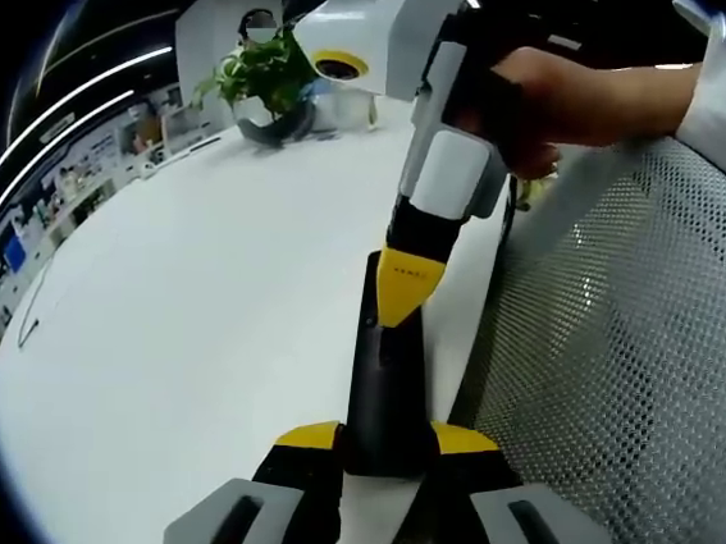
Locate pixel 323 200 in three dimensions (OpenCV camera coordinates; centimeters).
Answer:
(-4.6, -8.2, 30.0)

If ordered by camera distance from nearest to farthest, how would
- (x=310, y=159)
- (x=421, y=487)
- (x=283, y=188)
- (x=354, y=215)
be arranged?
(x=421, y=487), (x=354, y=215), (x=283, y=188), (x=310, y=159)

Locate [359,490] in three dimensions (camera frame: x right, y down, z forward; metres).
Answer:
(-0.005, 0.100, 0.095)

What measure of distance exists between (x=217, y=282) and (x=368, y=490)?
196 millimetres

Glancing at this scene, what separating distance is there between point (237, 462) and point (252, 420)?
0.027 m

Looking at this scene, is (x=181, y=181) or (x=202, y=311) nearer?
(x=202, y=311)

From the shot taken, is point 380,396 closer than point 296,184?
Yes

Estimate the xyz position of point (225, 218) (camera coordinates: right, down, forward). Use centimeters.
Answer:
(-16.9, -6.7, 29.9)

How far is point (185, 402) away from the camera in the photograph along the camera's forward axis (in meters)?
0.131

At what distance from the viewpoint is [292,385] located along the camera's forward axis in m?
0.140

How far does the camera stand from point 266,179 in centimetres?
37.5

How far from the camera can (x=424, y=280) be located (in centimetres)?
11.3

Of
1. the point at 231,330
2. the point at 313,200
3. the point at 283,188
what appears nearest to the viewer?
the point at 231,330

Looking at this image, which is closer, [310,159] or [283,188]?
[283,188]

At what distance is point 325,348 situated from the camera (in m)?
0.157

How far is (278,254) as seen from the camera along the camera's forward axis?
232 mm

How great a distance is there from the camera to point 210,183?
0.415 meters

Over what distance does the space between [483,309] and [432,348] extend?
1.99 inches

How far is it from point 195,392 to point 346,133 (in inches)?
21.95

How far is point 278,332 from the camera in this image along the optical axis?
16.9cm

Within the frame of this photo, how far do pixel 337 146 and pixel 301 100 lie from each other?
184 millimetres

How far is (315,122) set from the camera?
54.5 centimetres

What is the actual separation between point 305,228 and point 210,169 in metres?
0.401
